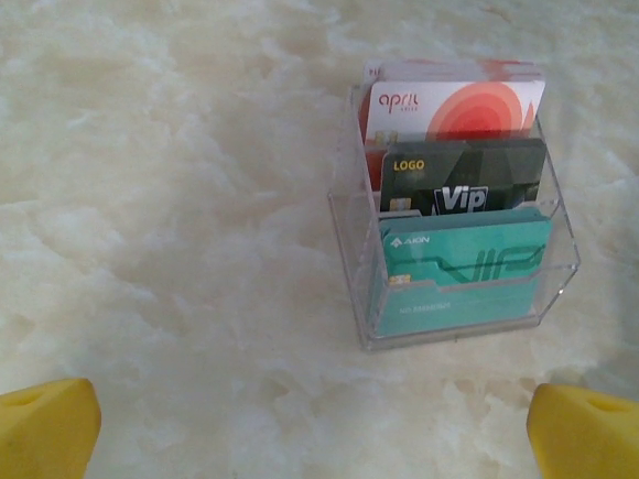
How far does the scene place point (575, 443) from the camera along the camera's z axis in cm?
7.9

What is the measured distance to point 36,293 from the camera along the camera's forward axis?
0.669 feet

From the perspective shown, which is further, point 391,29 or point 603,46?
point 603,46

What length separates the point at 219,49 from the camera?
297 millimetres

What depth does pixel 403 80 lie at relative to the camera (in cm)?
19.8

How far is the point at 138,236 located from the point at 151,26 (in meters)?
0.162

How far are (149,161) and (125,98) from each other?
0.050 m

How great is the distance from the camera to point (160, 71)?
0.279 m

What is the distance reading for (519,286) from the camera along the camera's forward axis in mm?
222

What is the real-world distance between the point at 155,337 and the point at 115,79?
16.9cm

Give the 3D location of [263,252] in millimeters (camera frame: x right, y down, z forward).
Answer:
(-30, 7, 234)

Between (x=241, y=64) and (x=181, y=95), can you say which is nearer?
(x=181, y=95)

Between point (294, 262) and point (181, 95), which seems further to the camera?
point (181, 95)

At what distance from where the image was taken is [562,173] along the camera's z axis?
30.0cm

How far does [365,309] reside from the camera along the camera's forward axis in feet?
0.711

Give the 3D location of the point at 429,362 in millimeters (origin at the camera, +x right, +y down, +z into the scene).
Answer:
(56, 63, 222)

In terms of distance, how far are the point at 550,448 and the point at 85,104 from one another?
0.928 ft

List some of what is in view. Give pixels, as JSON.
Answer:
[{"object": "clear acrylic stand", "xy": [350, 254]}]
